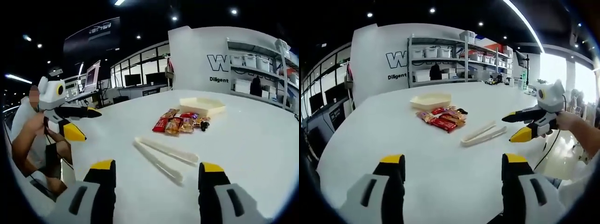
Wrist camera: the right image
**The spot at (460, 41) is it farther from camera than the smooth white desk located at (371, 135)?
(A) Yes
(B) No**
A

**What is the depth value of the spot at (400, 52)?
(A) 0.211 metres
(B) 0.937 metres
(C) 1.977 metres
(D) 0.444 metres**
C

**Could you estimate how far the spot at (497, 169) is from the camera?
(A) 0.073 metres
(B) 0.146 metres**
B

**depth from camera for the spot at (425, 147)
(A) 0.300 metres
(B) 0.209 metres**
B

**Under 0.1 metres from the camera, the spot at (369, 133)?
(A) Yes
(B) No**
B

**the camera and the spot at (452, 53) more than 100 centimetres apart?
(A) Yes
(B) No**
A

